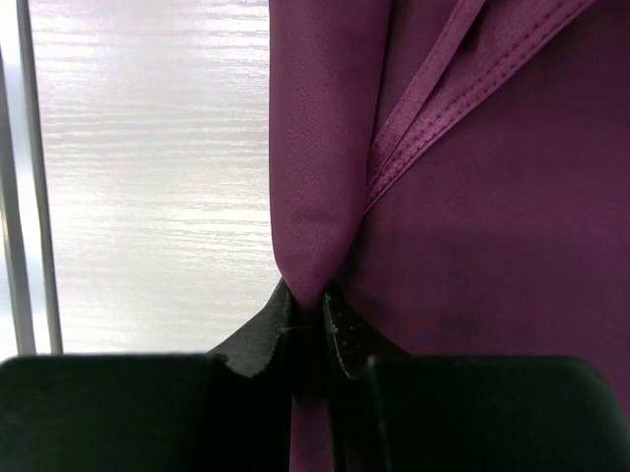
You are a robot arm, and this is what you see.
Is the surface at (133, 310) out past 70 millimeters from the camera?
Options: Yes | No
Yes
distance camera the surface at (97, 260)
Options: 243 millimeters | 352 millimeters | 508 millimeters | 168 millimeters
168 millimeters
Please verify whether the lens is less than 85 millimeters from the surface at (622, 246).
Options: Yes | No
No
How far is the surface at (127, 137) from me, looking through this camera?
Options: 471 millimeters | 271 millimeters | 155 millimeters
155 millimeters
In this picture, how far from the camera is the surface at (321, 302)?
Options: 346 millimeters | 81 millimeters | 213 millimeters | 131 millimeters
131 millimeters
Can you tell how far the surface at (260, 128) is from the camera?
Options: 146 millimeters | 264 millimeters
146 millimeters
